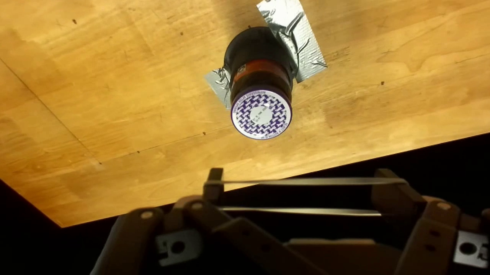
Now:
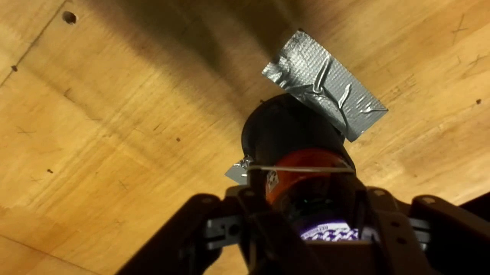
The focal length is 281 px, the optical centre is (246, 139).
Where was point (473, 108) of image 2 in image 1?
[378, 87]
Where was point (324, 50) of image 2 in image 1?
[300, 5]
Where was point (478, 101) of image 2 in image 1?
[382, 82]
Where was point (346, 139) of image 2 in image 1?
[295, 78]
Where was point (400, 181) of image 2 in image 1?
[320, 128]
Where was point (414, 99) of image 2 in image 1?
[344, 65]
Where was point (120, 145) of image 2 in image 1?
[138, 21]
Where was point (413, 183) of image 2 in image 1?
[328, 133]
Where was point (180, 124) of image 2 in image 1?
[188, 21]
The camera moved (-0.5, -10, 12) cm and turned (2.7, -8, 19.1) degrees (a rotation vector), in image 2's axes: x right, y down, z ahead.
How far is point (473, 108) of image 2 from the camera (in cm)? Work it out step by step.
In image 1: (378, 87)
Lens distortion: small
With the camera's turn undone = (378, 87) rotated by (-2.7, 8, -19.1) degrees = (402, 48)
Shift in x = 402 - 473 = -71 px
Pixels from centre = 402 - 246 = 156 px
Depth = (focal length * move right - pixels from centre * move ahead) / shift = (281 * (-0.5) - 156 * 12) / (-71) = (-140.5 - 1872) / (-71) = -2012.5 / (-71) = 28.3 cm
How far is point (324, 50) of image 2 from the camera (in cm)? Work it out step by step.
In image 1: (300, 5)
Lens distortion: small
With the camera's turn undone = (300, 5) rotated by (-2.7, 8, -19.1) degrees = (294, 1)
Shift in y = 1 - 50 = -49 px
Pixels from centre = 1 - 139 = -138 px
Depth = (focal length * move down - pixels from centre * move ahead) / shift = (281 * (-10) - (-138) * 12) / (-49) = (-2810 - (-1656)) / (-49) = -1154 / (-49) = 23.6 cm
